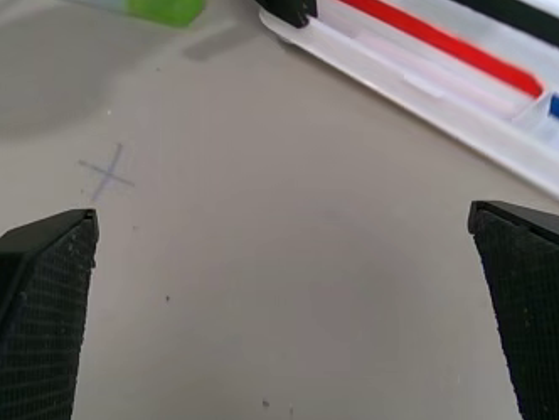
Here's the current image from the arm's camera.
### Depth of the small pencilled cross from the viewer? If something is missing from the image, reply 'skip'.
~25.5 centimetres

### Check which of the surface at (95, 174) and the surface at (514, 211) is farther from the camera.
the surface at (95, 174)

